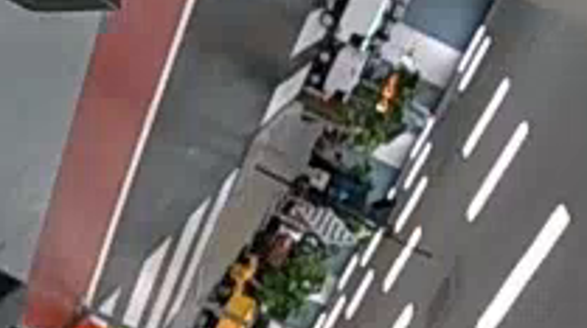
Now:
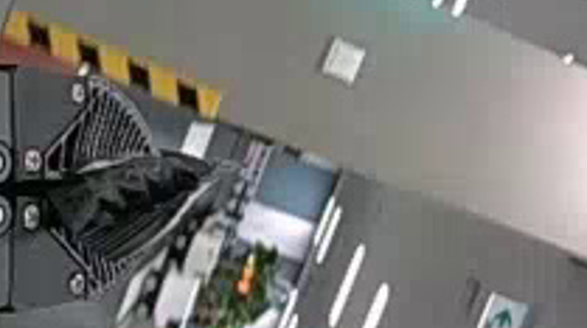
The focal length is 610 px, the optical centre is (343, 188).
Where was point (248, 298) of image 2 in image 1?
[385, 118]
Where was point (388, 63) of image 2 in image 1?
out of view
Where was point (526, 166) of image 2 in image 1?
out of view
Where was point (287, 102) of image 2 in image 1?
out of view
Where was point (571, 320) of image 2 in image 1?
out of view
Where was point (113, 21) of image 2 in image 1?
out of view
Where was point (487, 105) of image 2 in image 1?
out of view
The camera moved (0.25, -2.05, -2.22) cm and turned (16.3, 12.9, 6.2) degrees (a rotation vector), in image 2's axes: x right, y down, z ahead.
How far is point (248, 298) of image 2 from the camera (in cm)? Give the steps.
In image 1: (385, 118)
Lens distortion: small
Without the rotation = (385, 118) rotated by (-16.3, -12.9, -6.2) degrees = (248, 297)
Parallax in y = 297 − 298 = -1 px, too small to triangulate
Depth ≈ 988.5 cm
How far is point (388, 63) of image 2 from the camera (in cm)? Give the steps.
In image 1: out of view, so can't triangulate
Depth ≈ 224.7 cm
